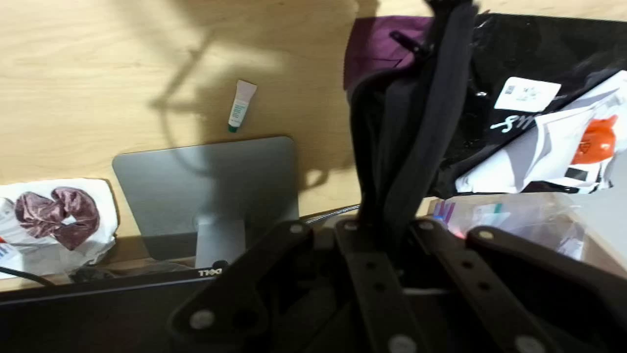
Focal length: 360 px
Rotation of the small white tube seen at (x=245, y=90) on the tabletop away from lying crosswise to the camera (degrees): 70
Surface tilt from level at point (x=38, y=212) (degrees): 19
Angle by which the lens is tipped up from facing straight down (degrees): 37
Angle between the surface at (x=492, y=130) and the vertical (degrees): 82
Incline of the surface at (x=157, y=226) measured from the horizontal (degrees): 1
